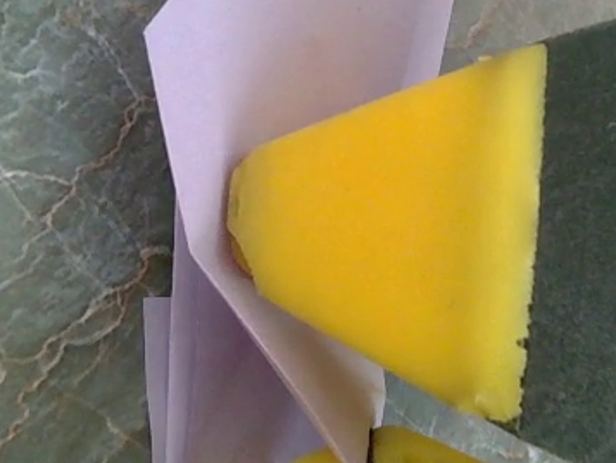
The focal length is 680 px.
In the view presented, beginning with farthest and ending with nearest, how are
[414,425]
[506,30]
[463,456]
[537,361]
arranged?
1. [506,30]
2. [414,425]
3. [463,456]
4. [537,361]

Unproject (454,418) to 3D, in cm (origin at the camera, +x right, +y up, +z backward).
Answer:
(2.9, -3.7, -13.3)

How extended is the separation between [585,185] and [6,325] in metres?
0.066

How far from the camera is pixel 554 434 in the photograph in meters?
0.059

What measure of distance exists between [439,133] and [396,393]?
72 mm

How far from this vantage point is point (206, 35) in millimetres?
98

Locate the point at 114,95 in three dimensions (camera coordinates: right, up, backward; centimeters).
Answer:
(-2.7, 1.9, -9.8)

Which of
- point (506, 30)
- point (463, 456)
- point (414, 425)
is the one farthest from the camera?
point (506, 30)

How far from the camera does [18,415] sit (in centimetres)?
8.1

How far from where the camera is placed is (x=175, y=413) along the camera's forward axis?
3.68 inches

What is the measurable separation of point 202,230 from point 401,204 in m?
0.034

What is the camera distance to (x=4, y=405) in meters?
0.080

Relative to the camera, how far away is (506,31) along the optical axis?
18.6 centimetres

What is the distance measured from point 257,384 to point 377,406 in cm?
1.8

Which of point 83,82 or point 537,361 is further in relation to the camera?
point 83,82

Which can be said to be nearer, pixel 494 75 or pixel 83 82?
pixel 494 75

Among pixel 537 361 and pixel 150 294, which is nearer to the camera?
pixel 537 361

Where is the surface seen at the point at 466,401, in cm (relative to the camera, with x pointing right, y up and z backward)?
(1.4, -1.5, -6.0)

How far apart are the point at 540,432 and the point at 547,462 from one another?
104 millimetres

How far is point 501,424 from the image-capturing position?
0.059m

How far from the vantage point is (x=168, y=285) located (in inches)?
3.82

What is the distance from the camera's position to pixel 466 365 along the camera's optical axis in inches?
2.36
